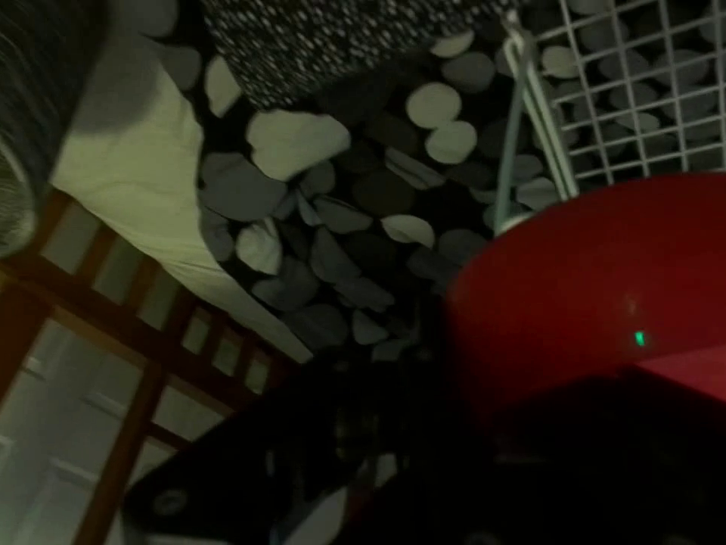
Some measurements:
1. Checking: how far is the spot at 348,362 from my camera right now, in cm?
12.1 centimetres
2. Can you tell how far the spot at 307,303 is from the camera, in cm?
90.8 centimetres
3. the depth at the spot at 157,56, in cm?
57.9 centimetres
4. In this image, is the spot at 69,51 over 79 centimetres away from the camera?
no
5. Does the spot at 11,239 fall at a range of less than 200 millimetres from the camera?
no
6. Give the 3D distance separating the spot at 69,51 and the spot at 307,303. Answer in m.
0.513 metres
